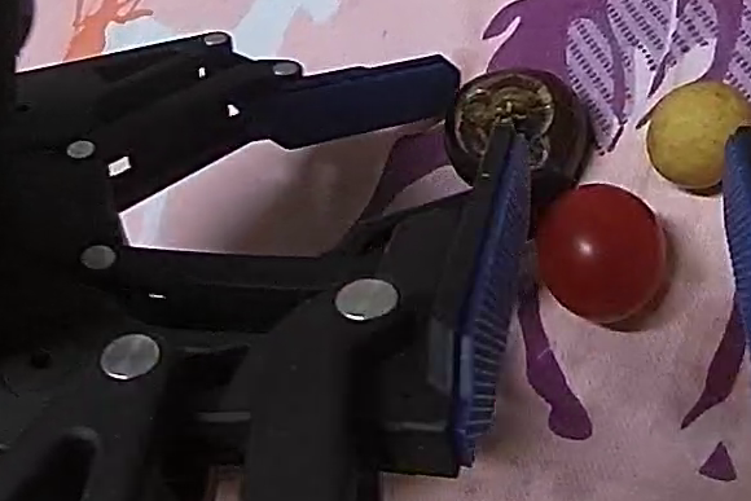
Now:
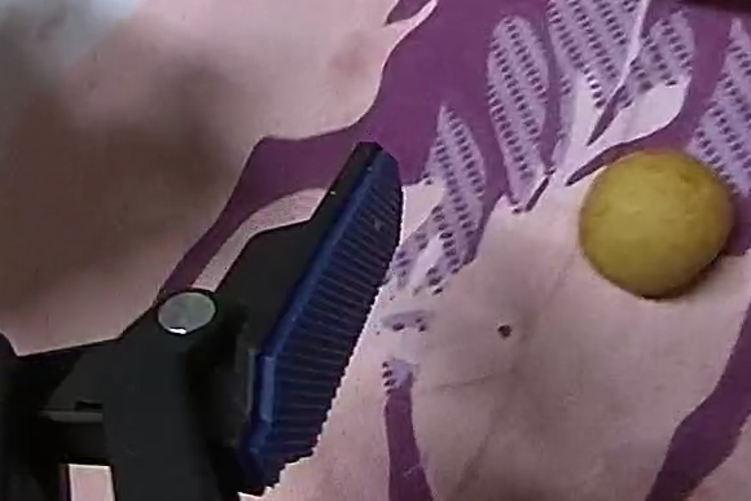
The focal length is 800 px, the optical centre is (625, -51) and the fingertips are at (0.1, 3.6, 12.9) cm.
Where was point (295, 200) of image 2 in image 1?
[427, 181]
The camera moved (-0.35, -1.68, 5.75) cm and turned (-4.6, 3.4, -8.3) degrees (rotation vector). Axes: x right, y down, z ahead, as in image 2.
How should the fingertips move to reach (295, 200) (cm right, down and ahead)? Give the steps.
Same point in image 1: (427, 181)
Lens distortion: too large to triangulate
Estimated depth ≈ 15.6 cm
Right of the camera ≈ -7.1 cm
Down from the camera ≈ 5.4 cm
From the fingertips = (right, down, depth) − fingertips = (-7.1, 5.4, 15.6) − (0.1, 3.6, 12.9) = (-7.2, 1.8, 2.7) cm
Between the fingers? no
